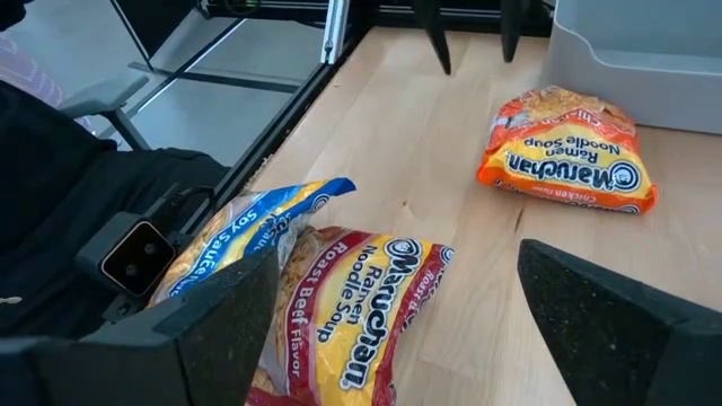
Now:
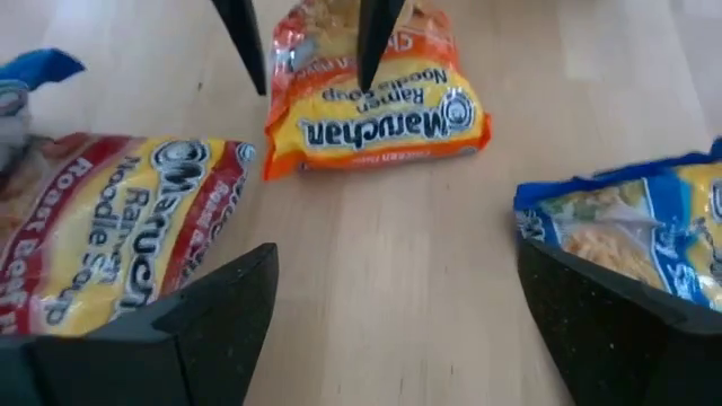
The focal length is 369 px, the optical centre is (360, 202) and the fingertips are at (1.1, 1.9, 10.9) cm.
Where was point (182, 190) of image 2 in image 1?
[404, 272]
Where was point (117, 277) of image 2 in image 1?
[358, 322]
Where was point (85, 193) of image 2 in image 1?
[342, 264]
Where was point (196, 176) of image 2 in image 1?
[413, 264]
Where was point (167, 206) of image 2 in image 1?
[395, 281]
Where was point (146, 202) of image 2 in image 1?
[378, 276]
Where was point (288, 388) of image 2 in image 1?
out of view
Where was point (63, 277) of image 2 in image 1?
[326, 315]
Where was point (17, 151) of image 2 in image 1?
[299, 233]
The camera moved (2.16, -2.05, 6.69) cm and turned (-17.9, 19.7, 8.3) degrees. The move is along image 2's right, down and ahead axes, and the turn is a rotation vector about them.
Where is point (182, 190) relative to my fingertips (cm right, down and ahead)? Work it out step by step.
Match in image 1: (404, 272)
Lens distortion: small
Without the rotation = (404, 272) rotated by (17.9, -19.7, -8.3) degrees = (276, 157)
Disparity in x = 276 - 182 = 94 px
Pixels from centre = 276 - 360 = -84 px
Depth = (focal length * move right - pixels from centre * move ahead) / disparity = (369 * 2.16 - (-84) * 6.69) / 94 = (797.04 - (-561.96)) / 94 = 1359 / 94 = 14.5 cm
Right of the camera = (x - centre x) * depth / focal length = (182 - 360) * 14.5 / 369 = -7.0 cm
Down from the camera = (y - centre y) * depth / focal length = (190 - 202) * 14.5 / 369 = -0.5 cm
Offset = (right, down, depth) - fingertips = (-7.0, -0.5, 14.5) - (1.1, 1.9, 10.9) = (-8.1, -2.4, 3.6) cm
Is that point where the fingertips would close? no
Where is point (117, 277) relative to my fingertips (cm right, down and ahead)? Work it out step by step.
Match in image 1: (358, 322)
Lens distortion: small
Without the rotation = (358, 322) rotated by (17.9, -19.7, -8.3) degrees = (238, 214)
Disparity in x = 238 - 117 = 121 px
Pixels from centre = 238 - 360 = -122 px
Depth = (focal length * move right - pixels from centre * move ahead) / disparity = (369 * 2.16 - (-122) * 6.69) / 121 = (797.04 - (-816.18)) / 121 = 1613.22 / 121 = 13.3 cm
Right of the camera ~ -8.9 cm
Down from the camera ~ 2.8 cm
Offset = (right, down, depth) - fingertips = (-8.9, 2.8, 13.3) - (1.1, 1.9, 10.9) = (-10.0, 0.9, 2.4) cm
Is that point where the fingertips would close? no
